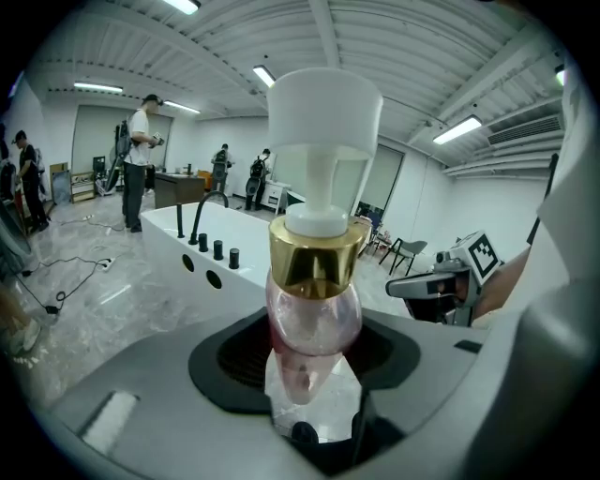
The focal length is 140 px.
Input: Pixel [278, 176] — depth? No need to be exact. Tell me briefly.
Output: 392 centimeters or so.
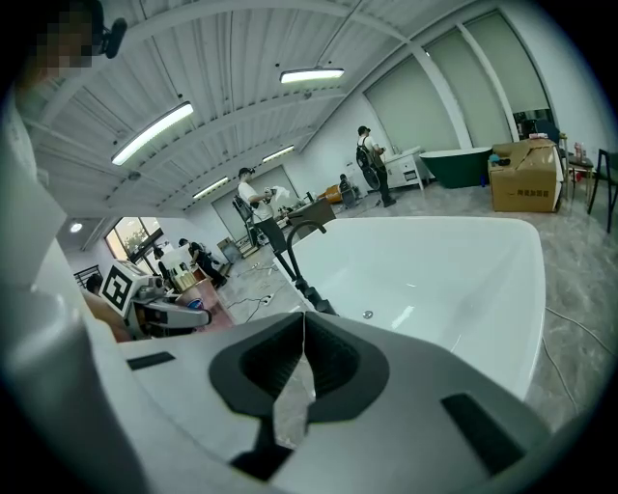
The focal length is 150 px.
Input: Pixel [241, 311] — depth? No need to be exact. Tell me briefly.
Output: 187 centimeters or so.
